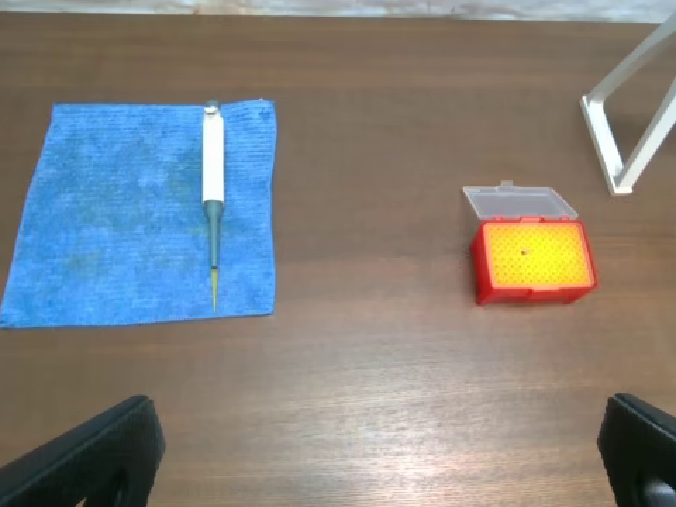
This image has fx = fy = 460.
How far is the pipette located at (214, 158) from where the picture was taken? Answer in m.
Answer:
0.575 m.
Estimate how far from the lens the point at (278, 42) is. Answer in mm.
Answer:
701 mm.
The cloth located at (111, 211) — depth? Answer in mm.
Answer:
572 mm.
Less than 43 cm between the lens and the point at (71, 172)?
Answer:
No.
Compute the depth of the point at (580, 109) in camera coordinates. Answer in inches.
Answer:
26.0 in.
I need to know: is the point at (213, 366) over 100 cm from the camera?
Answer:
No.
